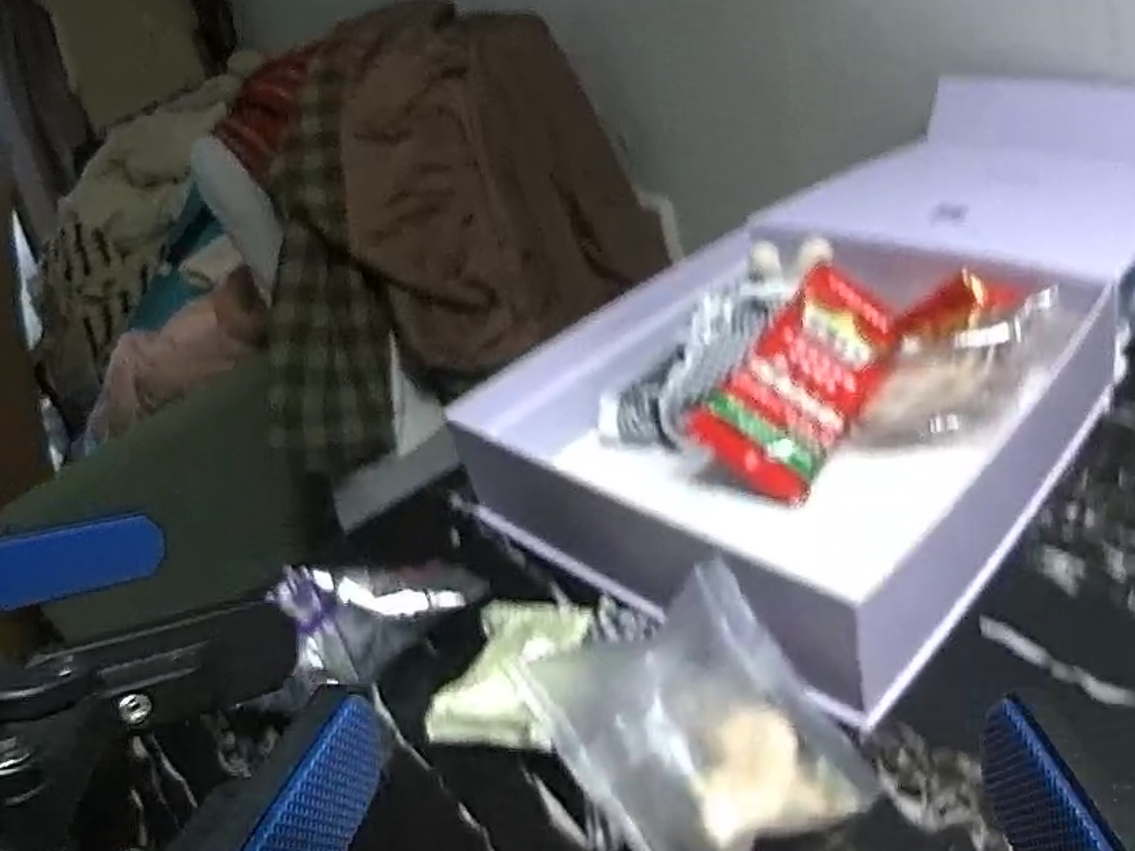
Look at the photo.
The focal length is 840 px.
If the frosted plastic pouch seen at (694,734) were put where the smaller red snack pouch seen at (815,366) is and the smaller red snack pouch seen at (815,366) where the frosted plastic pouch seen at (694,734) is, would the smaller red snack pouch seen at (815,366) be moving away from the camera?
No
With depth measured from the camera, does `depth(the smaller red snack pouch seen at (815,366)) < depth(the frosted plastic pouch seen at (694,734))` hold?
No
